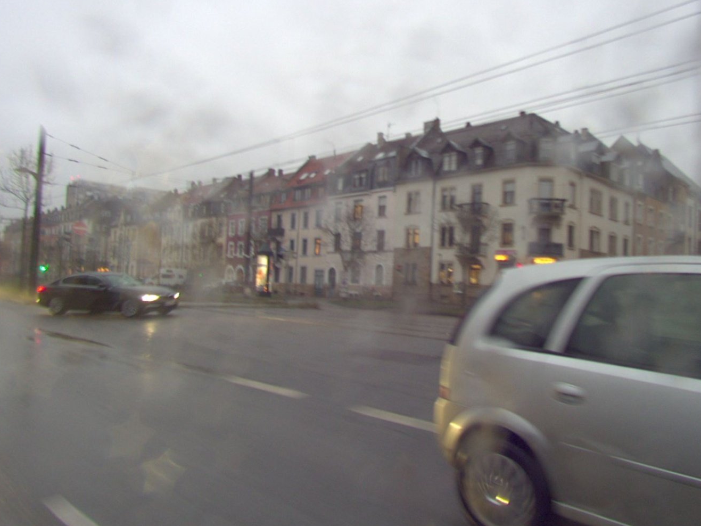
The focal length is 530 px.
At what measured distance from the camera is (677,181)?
2417 inches

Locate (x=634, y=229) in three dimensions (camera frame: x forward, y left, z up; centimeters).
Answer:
(5236, -2921, 337)

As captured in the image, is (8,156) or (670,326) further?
(8,156)

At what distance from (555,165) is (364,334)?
1328 inches

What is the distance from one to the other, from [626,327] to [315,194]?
63553 mm

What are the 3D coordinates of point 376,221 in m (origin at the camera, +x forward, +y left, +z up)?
(55.93, -2.76, 4.25)

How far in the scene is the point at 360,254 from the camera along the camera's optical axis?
57066mm

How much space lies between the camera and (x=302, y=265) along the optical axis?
65.8m

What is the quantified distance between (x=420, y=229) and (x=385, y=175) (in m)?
8.09

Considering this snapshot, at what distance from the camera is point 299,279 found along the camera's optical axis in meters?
66.1

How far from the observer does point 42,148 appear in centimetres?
2797

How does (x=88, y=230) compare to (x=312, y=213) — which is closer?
(x=88, y=230)

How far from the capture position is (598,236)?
153 ft

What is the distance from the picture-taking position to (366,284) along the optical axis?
56.4 metres

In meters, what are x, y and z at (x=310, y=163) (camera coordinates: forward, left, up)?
(75.56, 5.48, 13.69)

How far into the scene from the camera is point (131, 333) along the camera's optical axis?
1416cm

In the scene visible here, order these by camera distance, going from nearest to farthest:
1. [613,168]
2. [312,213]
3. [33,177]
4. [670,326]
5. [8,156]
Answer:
[670,326] < [33,177] < [8,156] < [613,168] < [312,213]

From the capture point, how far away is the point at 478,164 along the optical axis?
46877 mm

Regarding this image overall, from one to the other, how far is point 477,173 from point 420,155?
7319mm

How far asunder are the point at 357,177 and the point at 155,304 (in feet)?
139

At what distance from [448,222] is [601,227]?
45.5ft

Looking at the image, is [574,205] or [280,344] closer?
[280,344]

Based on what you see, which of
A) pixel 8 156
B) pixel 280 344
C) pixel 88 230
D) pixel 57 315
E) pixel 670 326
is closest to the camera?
pixel 670 326
